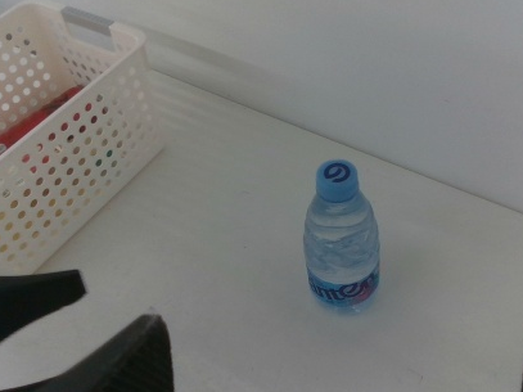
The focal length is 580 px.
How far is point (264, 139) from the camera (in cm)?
69.6
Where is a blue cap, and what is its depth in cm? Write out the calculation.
Pixel: (337, 178)
Edges: (337, 160), (337, 202)
Apparent size = 202 - 160 = 42 px
True size ~ 3.2 cm
Distance from the camera = focal length * true size / apparent size = 580 * 3.2 / 42 = 44.2 cm
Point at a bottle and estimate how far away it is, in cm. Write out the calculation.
Pixel: (339, 221)
Edges: (303, 236), (377, 236)
Apparent size = 377 - 303 = 74 px
True size ~ 6.0 cm
Distance from the camera = focal length * true size / apparent size = 580 * 6.0 / 74 = 47.0 cm
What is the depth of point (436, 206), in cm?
61.2
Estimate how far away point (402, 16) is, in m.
0.522
